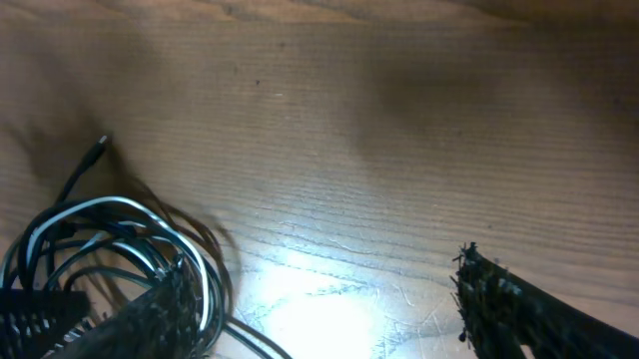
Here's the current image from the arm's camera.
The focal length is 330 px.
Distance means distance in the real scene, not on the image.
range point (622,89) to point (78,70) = 39 centimeters
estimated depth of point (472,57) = 21 centimeters
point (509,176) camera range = 21 centimeters
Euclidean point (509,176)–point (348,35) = 14 centimeters
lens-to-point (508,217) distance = 21 centimeters
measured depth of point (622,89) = 19 centimeters
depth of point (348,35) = 22 centimeters
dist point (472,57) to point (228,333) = 26 centimeters
